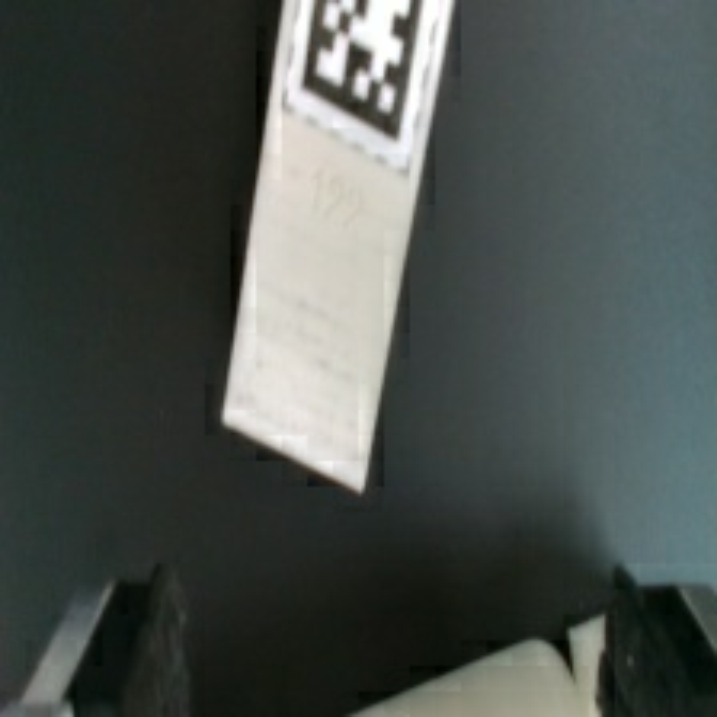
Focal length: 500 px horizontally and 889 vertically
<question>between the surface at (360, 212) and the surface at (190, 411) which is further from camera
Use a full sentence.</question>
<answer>Between the surface at (190, 411) and the surface at (360, 212), the one that lies farther from the camera is the surface at (190, 411).</answer>
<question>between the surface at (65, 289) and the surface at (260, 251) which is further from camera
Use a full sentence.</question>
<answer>Between the surface at (260, 251) and the surface at (65, 289), the one that lies farther from the camera is the surface at (65, 289).</answer>
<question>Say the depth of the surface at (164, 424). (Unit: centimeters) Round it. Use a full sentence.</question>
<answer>The surface at (164, 424) sits 13 cm from the camera.</answer>
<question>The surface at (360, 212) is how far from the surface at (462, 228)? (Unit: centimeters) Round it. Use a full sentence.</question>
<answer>Going straight from the surface at (462, 228) to the surface at (360, 212) covers 4 cm.</answer>
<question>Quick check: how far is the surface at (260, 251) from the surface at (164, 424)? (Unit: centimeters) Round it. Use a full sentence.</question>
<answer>The Euclidean distance from the surface at (260, 251) to the surface at (164, 424) measures 5 cm.</answer>
